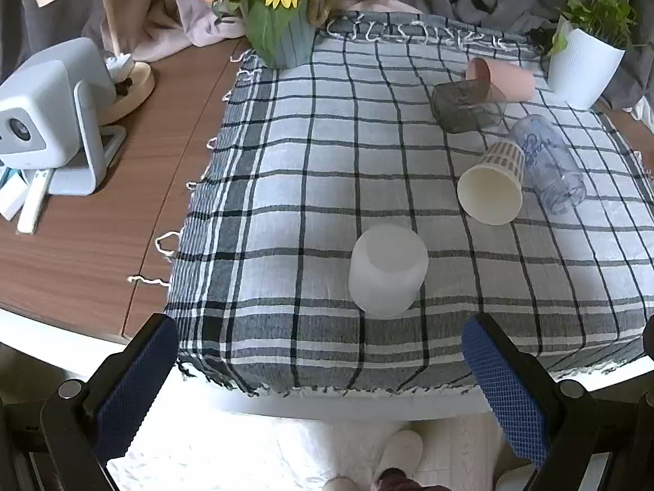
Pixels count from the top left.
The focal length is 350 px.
Tell me the distance from the viewpoint to the frosted white cup at (388, 270). [cm] Digits only. 26.1
Tell me the distance from the viewpoint to the grey projector. [cm] Digits only. 28.3
Tell me the distance from the viewpoint to the dark square cup at (467, 106). [cm] Digits only. 40.9
Tell me the distance from the viewpoint to the pink cup at (503, 81). [cm] Digits only. 44.7
Tell me the distance from the viewpoint to the checked cloth. [cm] Digits only. 42.9
Tell me the distance from the viewpoint to the sunflower vase. [cm] Digits only. 40.1
depth from camera for the white plant pot
[cm] Digits only. 43.0
Give me the range from the camera to the paper cup at (493, 183). [cm] Digits only. 32.5
